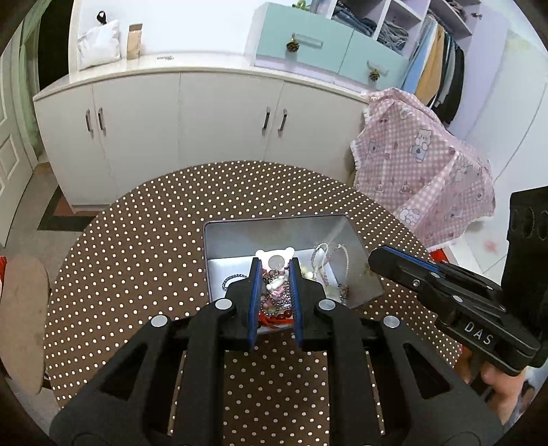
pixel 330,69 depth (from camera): 29 inches
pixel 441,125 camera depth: 31 inches
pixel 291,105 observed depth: 30 inches
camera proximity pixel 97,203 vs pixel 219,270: pixel 219,270
